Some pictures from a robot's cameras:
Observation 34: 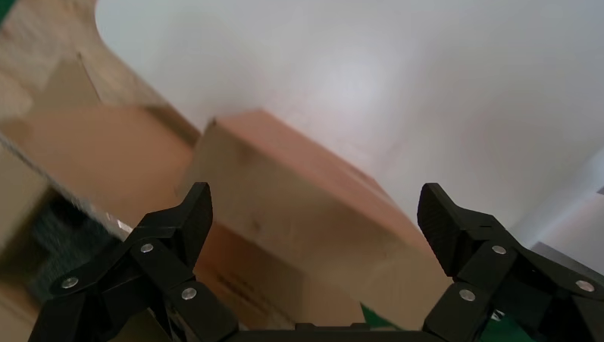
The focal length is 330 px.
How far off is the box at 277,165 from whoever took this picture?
0.190 metres.

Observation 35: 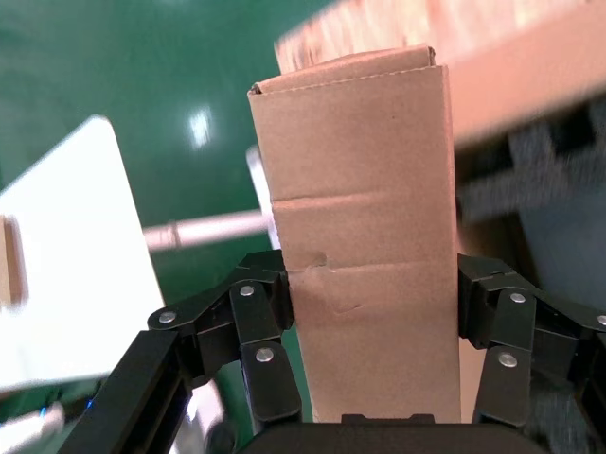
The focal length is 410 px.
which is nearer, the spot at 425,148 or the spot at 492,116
The spot at 425,148.

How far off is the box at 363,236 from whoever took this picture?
0.128 metres.

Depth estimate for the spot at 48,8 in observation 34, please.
0.351 metres.

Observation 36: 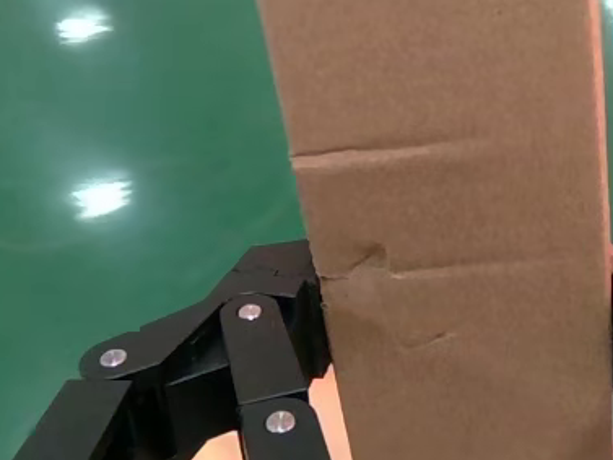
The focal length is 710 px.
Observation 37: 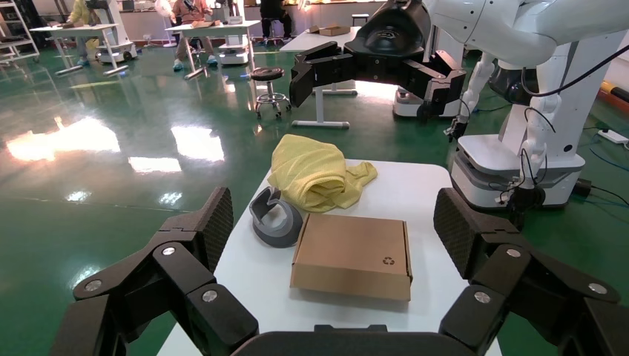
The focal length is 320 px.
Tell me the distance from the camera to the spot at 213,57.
3.765 metres.

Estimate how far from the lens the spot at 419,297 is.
0.618 metres.

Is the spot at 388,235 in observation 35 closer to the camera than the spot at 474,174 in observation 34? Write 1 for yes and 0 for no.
1

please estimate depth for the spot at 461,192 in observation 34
0.441 metres.

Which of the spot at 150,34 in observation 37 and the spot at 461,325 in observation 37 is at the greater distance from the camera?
The spot at 150,34 in observation 37.

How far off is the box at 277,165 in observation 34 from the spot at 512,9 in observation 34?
0.369 metres.

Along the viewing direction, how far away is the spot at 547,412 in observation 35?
0.425 metres.

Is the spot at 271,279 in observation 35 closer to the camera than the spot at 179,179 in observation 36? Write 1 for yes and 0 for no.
1

